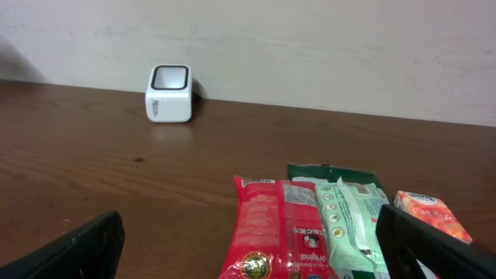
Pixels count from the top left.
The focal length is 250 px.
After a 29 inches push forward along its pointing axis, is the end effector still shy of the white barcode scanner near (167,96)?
no
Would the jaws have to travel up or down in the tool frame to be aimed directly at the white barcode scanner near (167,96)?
down
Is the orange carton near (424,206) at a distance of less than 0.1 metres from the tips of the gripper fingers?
no
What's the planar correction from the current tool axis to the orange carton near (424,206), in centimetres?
right by 20.9 centimetres, down by 12.4 centimetres
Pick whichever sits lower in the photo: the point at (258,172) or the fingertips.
the fingertips
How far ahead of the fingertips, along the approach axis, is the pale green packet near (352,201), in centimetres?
approximately 16.5 centimetres
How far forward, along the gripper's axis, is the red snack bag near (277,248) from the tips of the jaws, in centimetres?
approximately 10.1 centimetres
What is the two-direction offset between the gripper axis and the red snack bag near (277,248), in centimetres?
right by 3.0 centimetres, down by 12.2 centimetres
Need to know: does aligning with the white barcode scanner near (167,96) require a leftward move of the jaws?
yes
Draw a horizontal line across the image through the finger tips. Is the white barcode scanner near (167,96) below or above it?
above
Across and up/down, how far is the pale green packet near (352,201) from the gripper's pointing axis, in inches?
right by 4.9 inches, down by 4.7 inches
